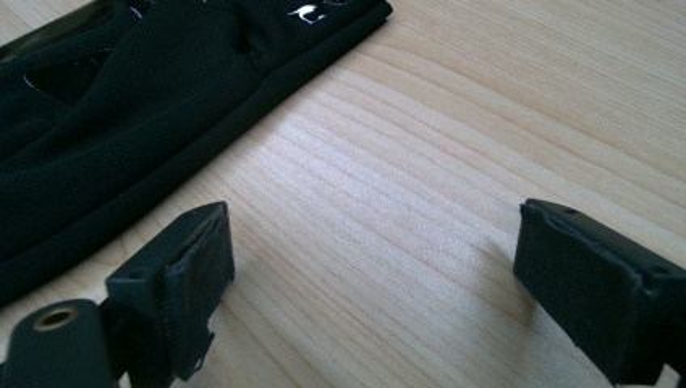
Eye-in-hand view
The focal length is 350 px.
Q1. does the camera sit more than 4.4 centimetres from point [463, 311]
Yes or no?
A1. Yes.

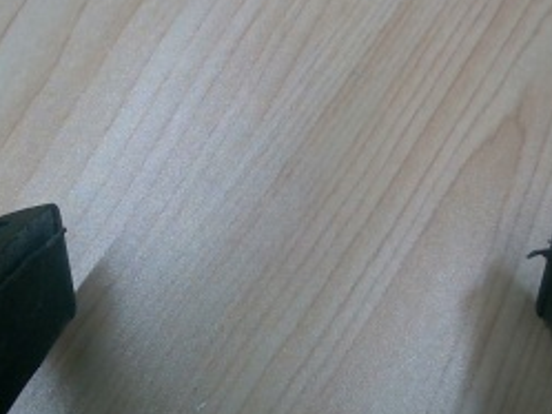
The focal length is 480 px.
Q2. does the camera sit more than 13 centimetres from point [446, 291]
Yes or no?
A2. No.

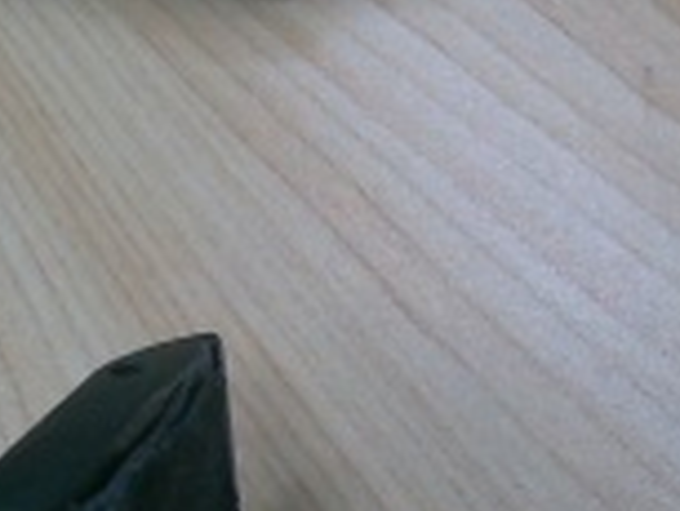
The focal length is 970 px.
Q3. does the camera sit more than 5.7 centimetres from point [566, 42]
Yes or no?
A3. Yes.

